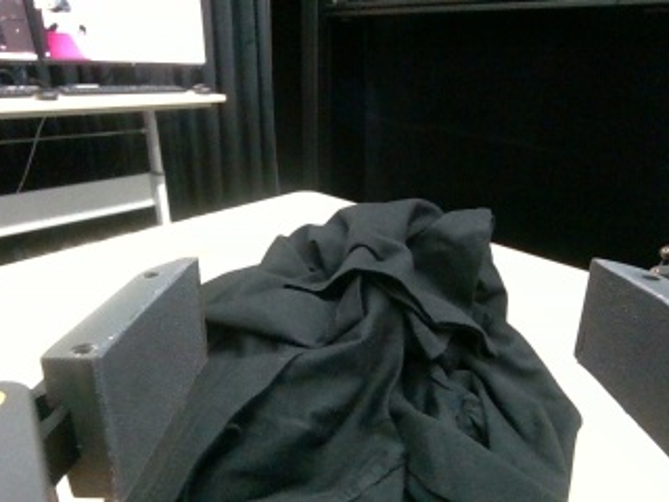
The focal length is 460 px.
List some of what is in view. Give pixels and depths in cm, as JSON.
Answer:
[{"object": "cloth", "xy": [379, 354], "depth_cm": 21.7}]

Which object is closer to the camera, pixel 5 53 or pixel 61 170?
pixel 5 53

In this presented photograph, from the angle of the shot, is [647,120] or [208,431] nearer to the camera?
[208,431]

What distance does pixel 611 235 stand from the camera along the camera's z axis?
1.137 meters

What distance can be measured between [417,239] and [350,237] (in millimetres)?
52

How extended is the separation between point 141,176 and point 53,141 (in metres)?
0.356

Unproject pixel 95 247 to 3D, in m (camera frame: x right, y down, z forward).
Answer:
(-0.249, -0.003, 0.480)

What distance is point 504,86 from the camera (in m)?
1.247

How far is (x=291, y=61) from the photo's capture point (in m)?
1.618

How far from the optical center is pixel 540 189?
1.246 meters

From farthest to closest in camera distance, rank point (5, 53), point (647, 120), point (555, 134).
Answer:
1. point (5, 53)
2. point (555, 134)
3. point (647, 120)

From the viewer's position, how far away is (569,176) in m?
1.178

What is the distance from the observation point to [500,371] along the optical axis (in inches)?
10.45

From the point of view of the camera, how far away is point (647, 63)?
38.62 inches

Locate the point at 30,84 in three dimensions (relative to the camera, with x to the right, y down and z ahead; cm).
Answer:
(-111.3, -60.9, 169.3)

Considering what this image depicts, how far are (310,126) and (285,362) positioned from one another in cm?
156.8

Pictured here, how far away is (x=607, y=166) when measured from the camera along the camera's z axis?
3.619 ft

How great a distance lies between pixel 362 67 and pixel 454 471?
1.651 metres
